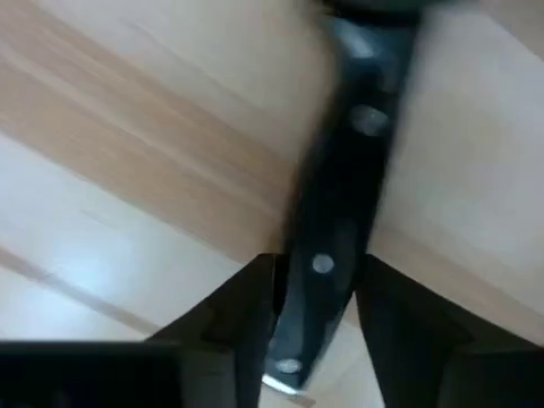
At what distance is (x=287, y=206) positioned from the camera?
0.335 ft

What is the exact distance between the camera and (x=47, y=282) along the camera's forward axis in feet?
0.387

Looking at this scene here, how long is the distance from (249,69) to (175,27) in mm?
19

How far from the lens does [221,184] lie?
3.95 inches

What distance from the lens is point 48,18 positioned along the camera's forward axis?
8.5cm

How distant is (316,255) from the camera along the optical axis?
0.094 metres

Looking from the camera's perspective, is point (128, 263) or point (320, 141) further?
point (128, 263)

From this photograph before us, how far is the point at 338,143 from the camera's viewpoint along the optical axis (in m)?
0.085

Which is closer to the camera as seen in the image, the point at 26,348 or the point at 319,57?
the point at 26,348

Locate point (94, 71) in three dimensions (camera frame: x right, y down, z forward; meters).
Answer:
(-0.043, -0.032, 0.090)

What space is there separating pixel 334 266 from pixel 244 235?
28mm

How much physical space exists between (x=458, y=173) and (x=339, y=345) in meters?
0.067

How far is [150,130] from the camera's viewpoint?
0.312 feet

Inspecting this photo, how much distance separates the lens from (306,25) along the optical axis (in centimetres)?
8.3

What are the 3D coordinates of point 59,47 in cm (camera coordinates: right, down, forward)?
(-5.0, -3.7, 8.8)

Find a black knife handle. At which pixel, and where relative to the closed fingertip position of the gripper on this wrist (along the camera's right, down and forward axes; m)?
(342, 194), offset (0.004, -0.022, -0.020)

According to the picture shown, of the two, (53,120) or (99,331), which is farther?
(99,331)

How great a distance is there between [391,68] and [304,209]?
0.037 meters
